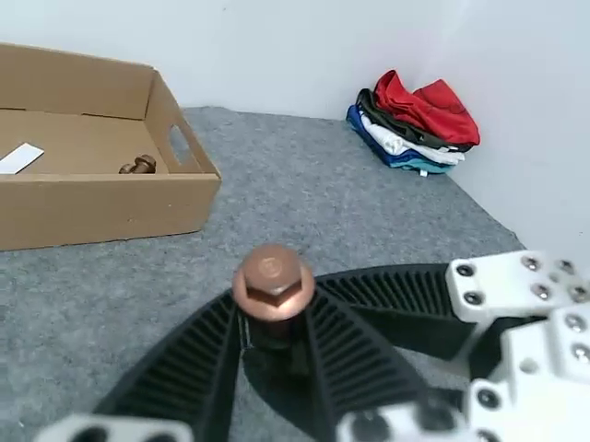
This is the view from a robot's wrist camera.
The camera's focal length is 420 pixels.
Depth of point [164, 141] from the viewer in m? 0.445m
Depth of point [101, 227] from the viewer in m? 0.328m
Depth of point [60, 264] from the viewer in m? 0.309m
